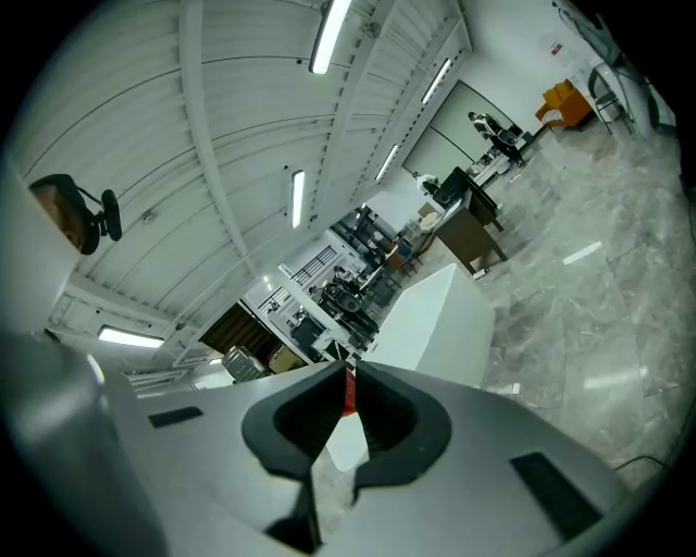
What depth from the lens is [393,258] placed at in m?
4.489

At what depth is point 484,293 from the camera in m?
1.371

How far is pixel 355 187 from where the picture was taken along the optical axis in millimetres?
4170

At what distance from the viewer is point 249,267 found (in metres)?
2.909

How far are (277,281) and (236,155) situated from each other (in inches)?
101.63

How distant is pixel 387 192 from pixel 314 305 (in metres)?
3.844

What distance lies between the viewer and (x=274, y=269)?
3514 mm

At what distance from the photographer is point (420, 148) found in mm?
3772

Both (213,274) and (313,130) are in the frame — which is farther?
(213,274)

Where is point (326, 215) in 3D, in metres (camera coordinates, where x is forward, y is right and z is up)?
(4.070, -0.623, 1.676)

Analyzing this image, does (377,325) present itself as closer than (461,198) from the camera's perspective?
No

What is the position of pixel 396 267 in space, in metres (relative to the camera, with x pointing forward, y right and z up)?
(4.565, 1.298, 0.381)

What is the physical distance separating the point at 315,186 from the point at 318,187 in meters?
0.067

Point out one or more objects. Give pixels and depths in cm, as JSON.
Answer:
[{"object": "bathtub", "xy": [436, 317], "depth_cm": 86.9}]

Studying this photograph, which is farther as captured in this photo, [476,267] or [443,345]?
[476,267]

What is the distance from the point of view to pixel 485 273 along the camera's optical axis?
1537mm

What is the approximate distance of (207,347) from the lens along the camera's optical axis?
3.029 metres

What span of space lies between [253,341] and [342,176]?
4652 mm
